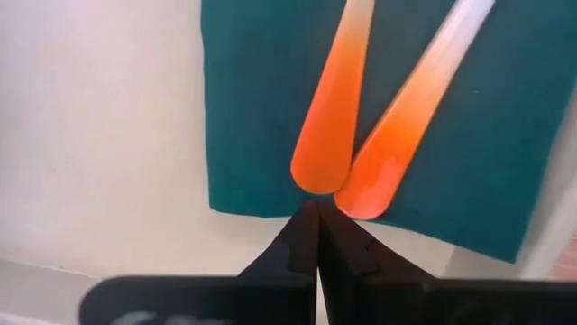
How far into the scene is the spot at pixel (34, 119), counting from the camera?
about 4.7 inches
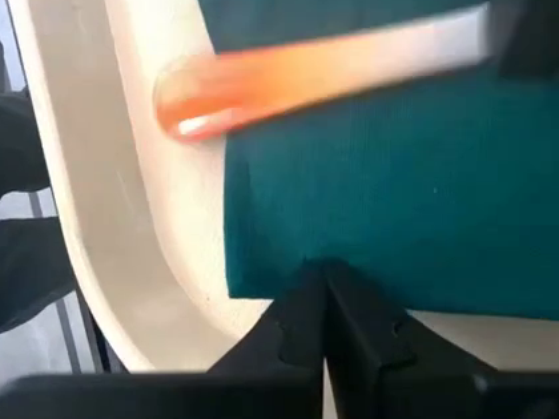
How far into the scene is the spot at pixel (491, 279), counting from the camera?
about 4.0 inches
